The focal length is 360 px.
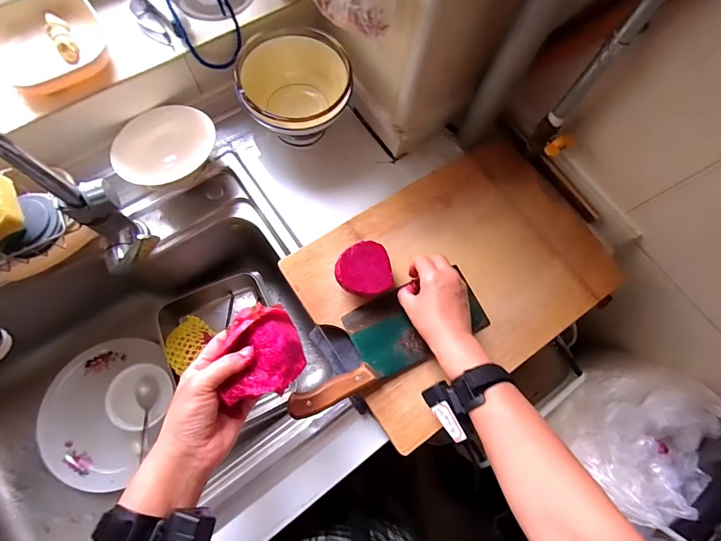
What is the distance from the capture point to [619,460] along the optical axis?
540 millimetres

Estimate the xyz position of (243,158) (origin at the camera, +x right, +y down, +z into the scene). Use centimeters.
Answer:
(-19.7, -18.9, 61.0)

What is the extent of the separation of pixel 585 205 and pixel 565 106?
17.7 cm

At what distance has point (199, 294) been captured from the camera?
0.700 m

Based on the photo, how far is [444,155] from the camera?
636 mm

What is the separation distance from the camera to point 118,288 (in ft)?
2.046

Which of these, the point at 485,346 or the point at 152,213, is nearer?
the point at 485,346

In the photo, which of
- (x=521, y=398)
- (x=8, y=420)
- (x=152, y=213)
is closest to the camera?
(x=521, y=398)

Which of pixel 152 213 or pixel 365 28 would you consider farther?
pixel 152 213

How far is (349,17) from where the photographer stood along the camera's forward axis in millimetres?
368

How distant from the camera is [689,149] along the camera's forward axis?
482 millimetres

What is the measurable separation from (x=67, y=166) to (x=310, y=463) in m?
0.556

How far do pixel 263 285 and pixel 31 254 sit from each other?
342 millimetres

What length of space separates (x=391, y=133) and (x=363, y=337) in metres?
0.346

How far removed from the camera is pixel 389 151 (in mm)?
627

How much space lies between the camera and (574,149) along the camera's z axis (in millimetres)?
586

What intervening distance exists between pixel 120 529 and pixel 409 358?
33.6 cm

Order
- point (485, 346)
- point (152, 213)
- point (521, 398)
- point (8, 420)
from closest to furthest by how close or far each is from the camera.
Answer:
point (521, 398) < point (485, 346) < point (152, 213) < point (8, 420)

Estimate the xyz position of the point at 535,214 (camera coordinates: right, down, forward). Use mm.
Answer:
(279, -88, 574)

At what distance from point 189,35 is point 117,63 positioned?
0.353ft

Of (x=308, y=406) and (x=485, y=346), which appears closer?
(x=308, y=406)

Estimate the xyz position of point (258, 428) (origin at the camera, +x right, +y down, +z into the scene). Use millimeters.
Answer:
(-175, 271, 621)

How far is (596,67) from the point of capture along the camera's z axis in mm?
444
